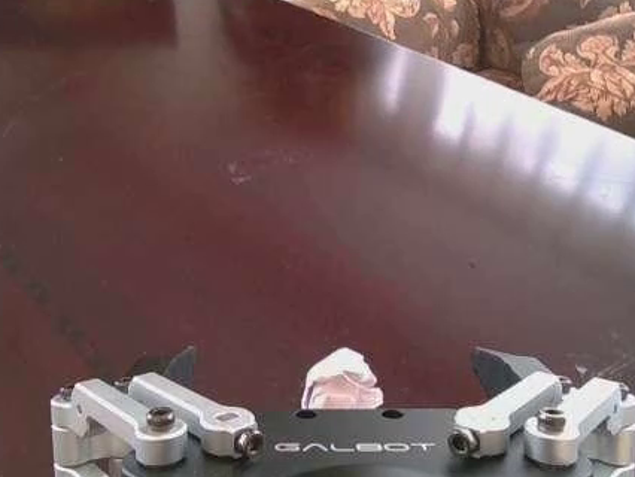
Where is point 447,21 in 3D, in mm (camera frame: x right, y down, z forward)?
(303, -505, 1348)

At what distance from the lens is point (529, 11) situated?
4.350 feet

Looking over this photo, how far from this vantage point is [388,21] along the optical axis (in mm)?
1230

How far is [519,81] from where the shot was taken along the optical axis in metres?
1.365

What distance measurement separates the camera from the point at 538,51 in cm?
125.1

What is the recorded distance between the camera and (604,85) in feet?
3.672

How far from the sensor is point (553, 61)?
3.976 ft

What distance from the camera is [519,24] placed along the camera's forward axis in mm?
1344

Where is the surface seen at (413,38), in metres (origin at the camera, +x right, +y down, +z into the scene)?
(0.212, -0.442, 1.278)

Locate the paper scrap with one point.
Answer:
(342, 379)

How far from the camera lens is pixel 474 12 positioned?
1.410 metres
